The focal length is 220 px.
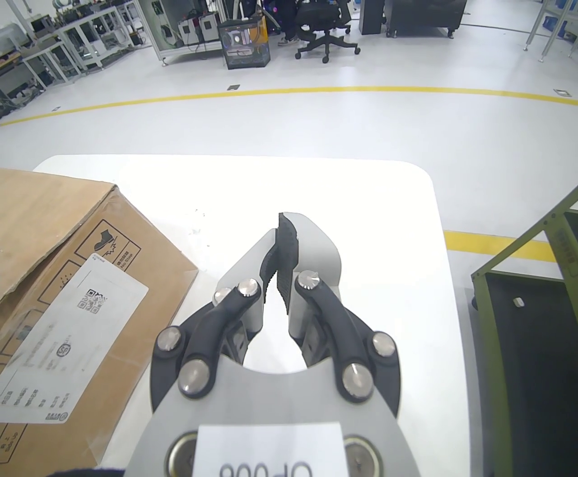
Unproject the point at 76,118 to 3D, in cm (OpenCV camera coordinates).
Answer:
(-237.2, -132.3, 237.3)

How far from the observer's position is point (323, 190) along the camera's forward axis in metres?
0.35

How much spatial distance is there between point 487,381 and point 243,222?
91.1 centimetres

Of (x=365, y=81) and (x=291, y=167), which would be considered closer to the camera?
(x=291, y=167)

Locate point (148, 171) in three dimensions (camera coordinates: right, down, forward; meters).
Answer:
(-0.283, -0.129, 0.462)

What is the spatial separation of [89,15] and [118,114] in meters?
3.17

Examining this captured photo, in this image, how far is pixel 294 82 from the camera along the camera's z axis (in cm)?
198.8

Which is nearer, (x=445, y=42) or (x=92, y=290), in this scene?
(x=92, y=290)

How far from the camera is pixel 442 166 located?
1.16 m

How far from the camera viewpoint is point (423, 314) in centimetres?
23.0

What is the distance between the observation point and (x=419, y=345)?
214mm

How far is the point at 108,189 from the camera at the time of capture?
17.6 centimetres

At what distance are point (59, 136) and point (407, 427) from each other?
11.093 ft

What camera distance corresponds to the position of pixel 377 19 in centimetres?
240.6

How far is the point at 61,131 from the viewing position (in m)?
2.23

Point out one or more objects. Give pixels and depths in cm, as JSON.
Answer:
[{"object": "white shipping label", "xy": [68, 335], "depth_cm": 16.3}]

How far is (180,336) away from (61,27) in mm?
5885

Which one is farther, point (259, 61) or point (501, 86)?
point (259, 61)
